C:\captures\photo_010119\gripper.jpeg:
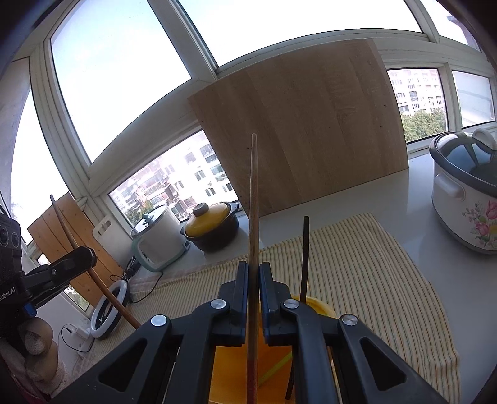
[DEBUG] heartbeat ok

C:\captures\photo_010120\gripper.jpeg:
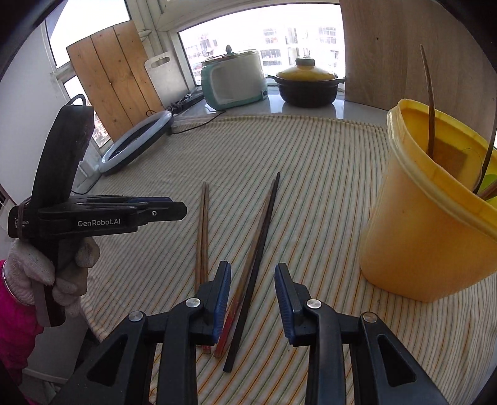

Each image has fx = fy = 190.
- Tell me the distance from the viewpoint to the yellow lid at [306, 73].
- 33.6 cm
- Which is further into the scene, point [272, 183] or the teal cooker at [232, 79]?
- the teal cooker at [232, 79]
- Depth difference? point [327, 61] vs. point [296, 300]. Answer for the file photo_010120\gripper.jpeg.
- 33.7 cm
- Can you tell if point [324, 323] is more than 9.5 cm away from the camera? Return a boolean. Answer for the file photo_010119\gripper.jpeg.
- false
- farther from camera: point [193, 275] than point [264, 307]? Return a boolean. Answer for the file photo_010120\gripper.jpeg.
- true
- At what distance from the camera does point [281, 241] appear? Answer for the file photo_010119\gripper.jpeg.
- 44.3 cm
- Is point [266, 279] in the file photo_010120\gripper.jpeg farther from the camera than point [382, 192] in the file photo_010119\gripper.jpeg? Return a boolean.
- false
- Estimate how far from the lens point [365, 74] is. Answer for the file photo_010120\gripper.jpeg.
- 32.4 cm
